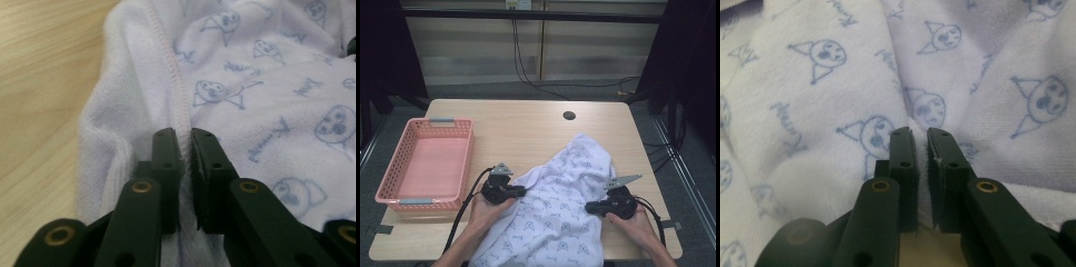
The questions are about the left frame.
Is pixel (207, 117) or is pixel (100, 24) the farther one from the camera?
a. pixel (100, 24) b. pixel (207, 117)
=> a
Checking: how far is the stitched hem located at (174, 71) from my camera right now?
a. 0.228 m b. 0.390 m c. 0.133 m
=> c
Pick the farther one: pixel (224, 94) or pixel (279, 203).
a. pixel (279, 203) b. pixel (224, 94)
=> b
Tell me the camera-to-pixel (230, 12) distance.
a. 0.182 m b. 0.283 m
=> a
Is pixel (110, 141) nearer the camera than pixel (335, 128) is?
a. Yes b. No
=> a
